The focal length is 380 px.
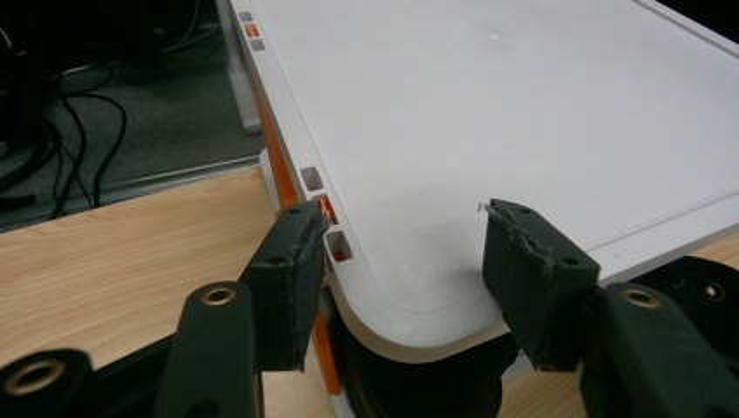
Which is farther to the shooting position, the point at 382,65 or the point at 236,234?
the point at 236,234

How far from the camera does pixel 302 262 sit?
0.246 feet

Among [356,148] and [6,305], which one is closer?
[356,148]

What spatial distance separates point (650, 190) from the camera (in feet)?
0.438

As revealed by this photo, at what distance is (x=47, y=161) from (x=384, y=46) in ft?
4.731

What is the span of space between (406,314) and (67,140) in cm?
157.0

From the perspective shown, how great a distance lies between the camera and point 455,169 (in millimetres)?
121

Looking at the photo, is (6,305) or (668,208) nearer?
(668,208)

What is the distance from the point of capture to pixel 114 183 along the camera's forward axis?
1.156 metres

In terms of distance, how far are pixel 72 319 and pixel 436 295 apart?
0.282m

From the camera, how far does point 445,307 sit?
87 mm

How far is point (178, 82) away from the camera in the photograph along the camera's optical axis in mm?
1482

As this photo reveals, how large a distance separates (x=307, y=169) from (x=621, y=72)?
0.166m

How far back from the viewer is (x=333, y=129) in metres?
0.134

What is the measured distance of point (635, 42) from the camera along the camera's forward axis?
0.659 feet

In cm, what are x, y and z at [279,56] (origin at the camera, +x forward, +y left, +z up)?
(17.0, 4.1, 6.9)

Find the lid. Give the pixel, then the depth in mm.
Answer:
(487, 112), 156 mm

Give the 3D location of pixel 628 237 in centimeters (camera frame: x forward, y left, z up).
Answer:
(10.4, -7.1, -0.8)
